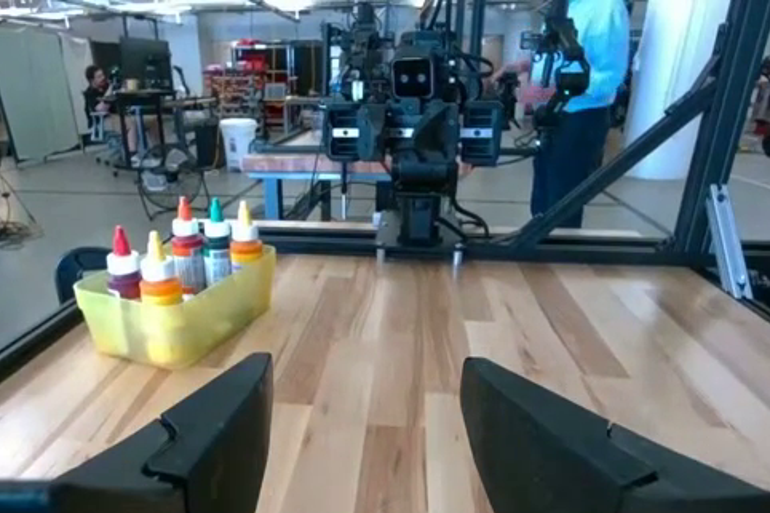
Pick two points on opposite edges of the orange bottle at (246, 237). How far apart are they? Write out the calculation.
True size ~ 6.3 cm
Edges: (246, 205), (246, 264)
Size in the image = 264 - 205 = 59 px
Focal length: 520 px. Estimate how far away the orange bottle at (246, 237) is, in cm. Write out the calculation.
Depth = focal length * true size / size in the image = 520 * 6.3 / 59 = 55.5 cm
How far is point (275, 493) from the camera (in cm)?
32.8
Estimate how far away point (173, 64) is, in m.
4.659
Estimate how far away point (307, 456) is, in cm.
36.1
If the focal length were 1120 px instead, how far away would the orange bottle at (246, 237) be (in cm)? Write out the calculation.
Depth = focal length * true size / size in the image = 1120 * 6.3 / 59 = 119.6 cm
